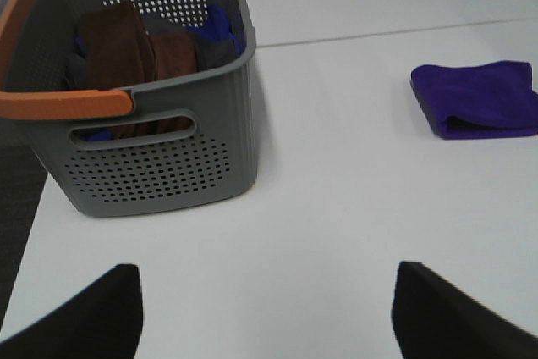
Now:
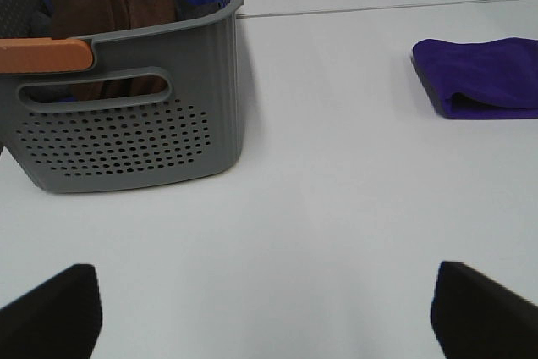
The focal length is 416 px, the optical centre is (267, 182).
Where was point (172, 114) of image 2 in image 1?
[196, 147]
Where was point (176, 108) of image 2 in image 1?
[200, 142]
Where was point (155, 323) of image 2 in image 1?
[186, 330]
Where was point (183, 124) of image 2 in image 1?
[206, 155]
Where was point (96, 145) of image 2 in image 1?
[131, 175]
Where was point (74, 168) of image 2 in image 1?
[112, 195]
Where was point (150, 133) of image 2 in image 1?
[178, 163]
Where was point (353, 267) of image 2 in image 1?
[359, 276]
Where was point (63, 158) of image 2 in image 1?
[103, 187]
